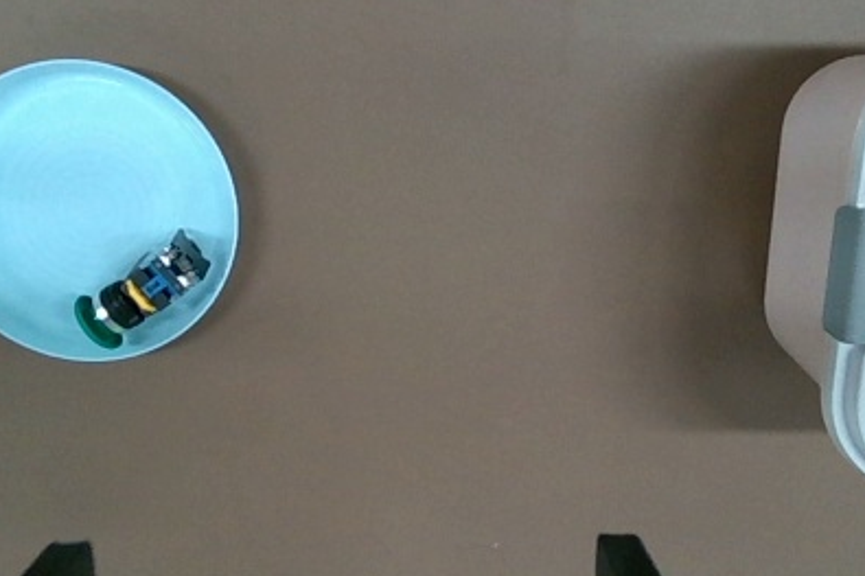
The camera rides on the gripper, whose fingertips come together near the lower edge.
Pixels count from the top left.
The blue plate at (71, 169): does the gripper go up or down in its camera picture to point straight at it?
up
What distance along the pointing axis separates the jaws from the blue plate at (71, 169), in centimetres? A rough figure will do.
36
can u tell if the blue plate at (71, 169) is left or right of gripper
left
